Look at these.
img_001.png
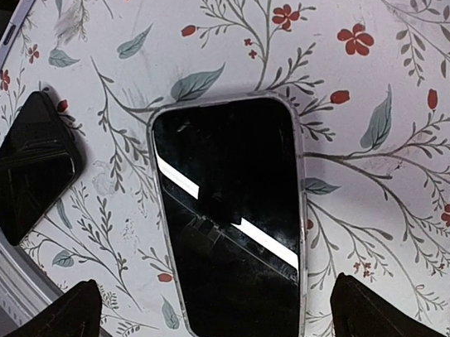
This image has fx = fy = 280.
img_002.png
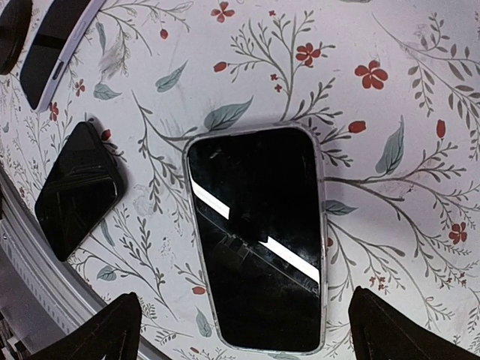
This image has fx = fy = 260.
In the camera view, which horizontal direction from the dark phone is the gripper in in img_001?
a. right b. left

a.

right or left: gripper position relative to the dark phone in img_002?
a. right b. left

a.

